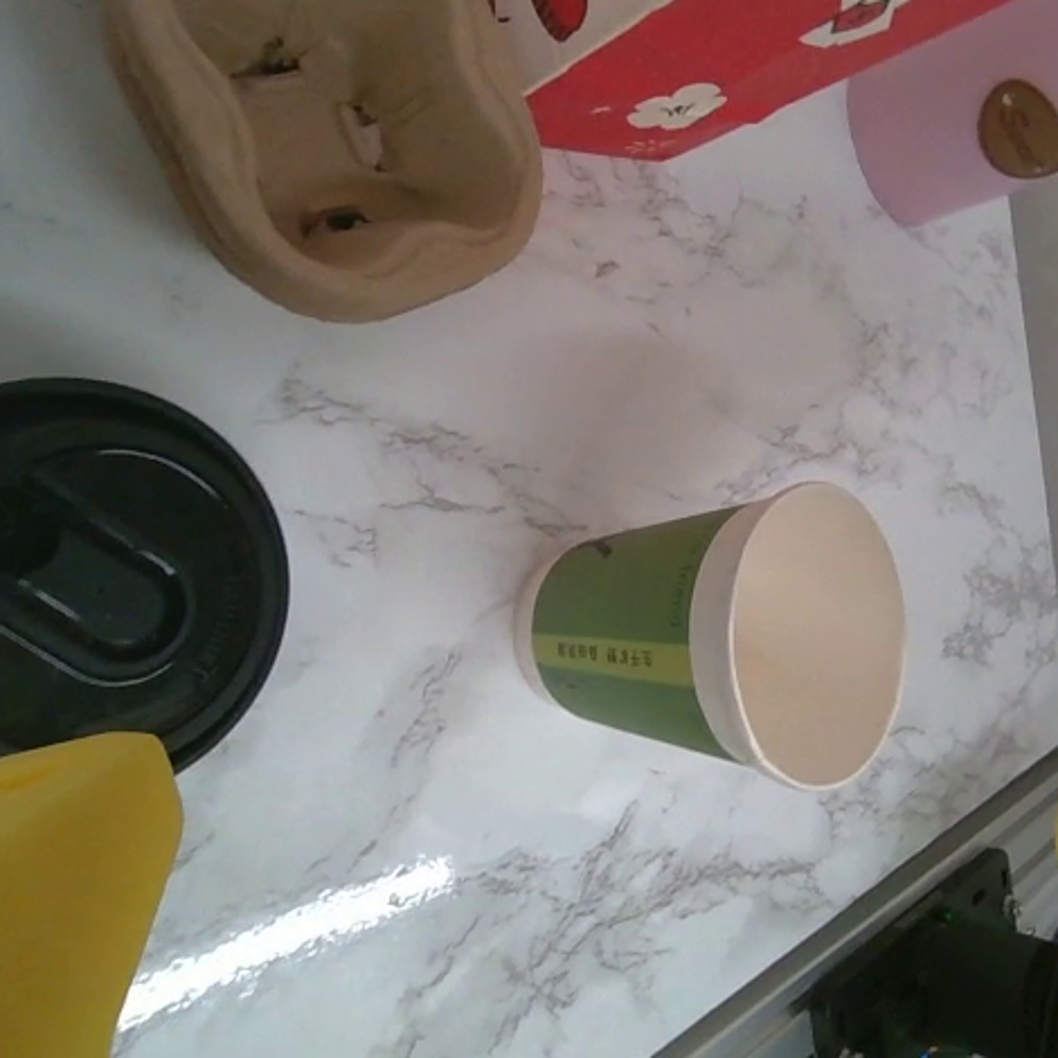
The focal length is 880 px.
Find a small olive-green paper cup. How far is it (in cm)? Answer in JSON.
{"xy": [732, 680], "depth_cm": 22.1}
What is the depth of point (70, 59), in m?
0.23
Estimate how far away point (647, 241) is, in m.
0.37
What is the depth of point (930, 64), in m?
0.46
